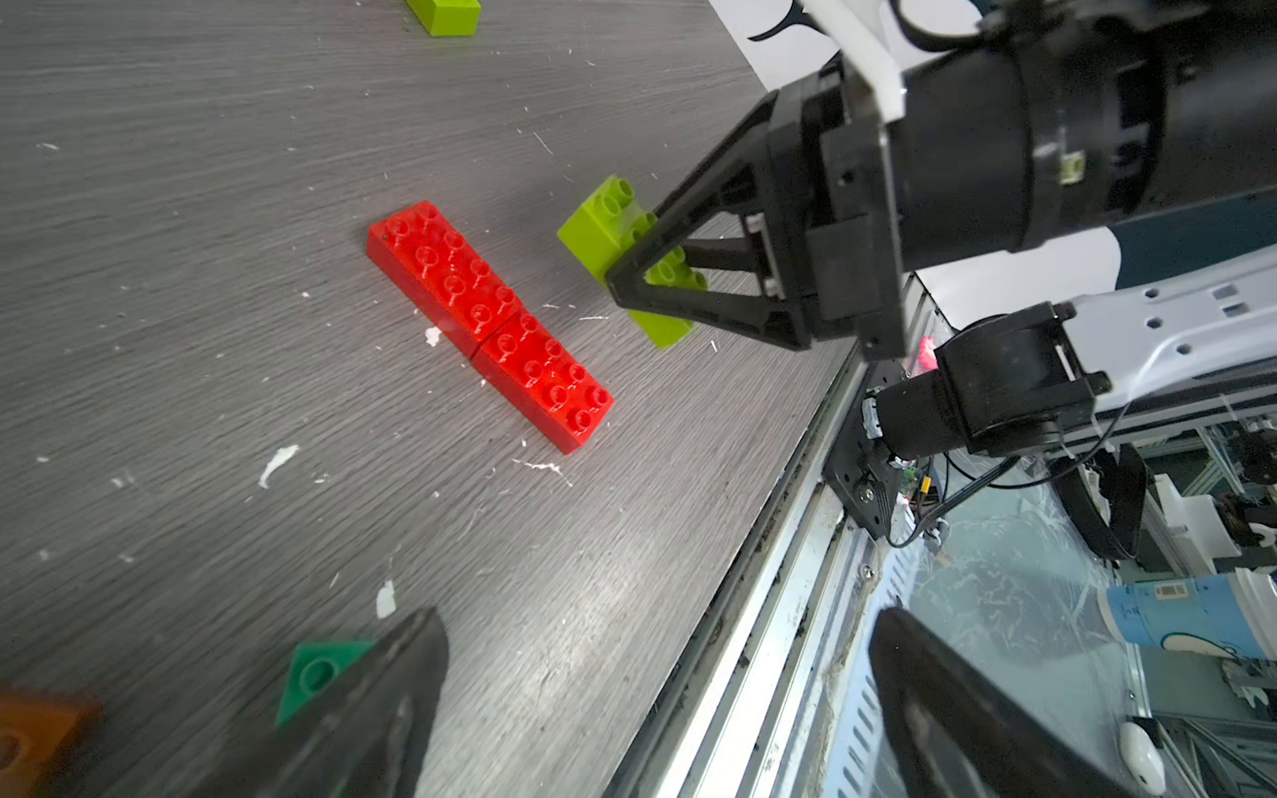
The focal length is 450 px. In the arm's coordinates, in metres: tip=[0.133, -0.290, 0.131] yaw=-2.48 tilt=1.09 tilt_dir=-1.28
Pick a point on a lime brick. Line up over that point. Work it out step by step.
Lime brick: at (609, 223)
Spot straight below the gripper: (484, 642)
Error right in the picture ≈ -0.005 m (measured parallel to the ground, though from here the point appears right of the landing spot)
Error up in the picture ≈ 0.134 m
Picture right, in the arm's axes = (cos(yaw), sin(yaw)) = (cos(-2.48), sin(-2.48)) = (-0.789, -0.614)
Picture up, in the arm's axes = (-sin(yaw), cos(yaw)) = (0.614, -0.789)
Move = error right · picture right + error up · picture up = -0.005 · (-0.789, -0.614) + 0.134 · (0.614, -0.789) = (0.086, -0.103) m
New position = tip + move = (0.133, -0.290) + (0.086, -0.103) = (0.219, -0.393) m
Distance to move = √(0.086² + (-0.103)²) = 0.134 m
Lined up before the move (within 0.02 m)? 0.134 ≥ 0.02, so no
